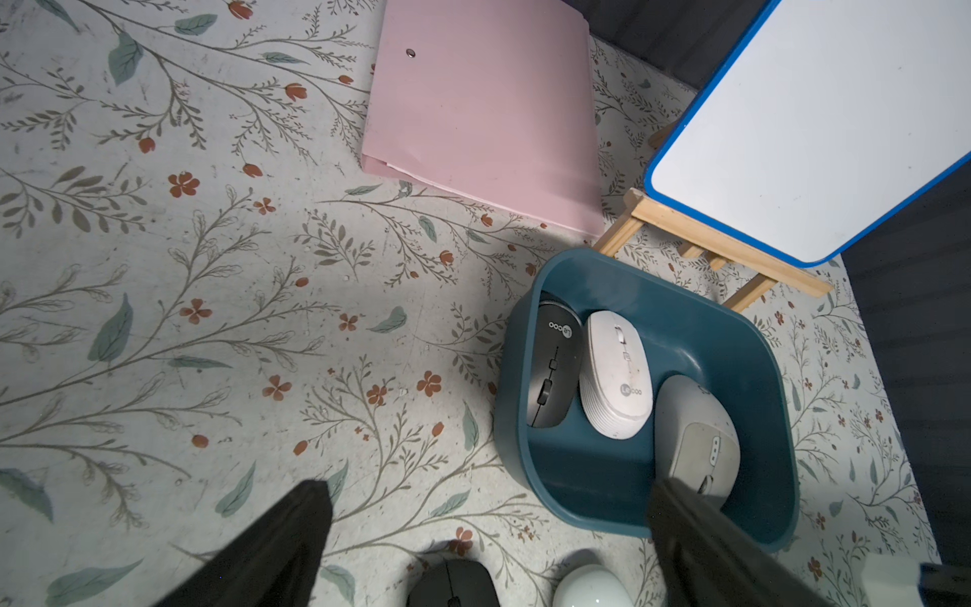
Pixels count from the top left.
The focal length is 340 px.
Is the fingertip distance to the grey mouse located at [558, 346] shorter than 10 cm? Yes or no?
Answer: No.
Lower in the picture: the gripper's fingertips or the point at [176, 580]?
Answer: The point at [176, 580].
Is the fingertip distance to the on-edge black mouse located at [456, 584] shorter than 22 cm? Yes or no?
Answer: Yes.
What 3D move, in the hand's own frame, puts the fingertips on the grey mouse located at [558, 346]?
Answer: 5.4 cm right, 5.1 cm down, 14.6 cm forward.
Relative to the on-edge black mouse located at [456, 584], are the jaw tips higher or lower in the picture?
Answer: Higher.
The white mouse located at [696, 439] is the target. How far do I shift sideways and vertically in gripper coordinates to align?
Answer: 16.7 cm right, 12.3 cm down.
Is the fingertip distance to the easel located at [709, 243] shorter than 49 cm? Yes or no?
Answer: Yes.
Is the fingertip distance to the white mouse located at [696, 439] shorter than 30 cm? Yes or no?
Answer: Yes.
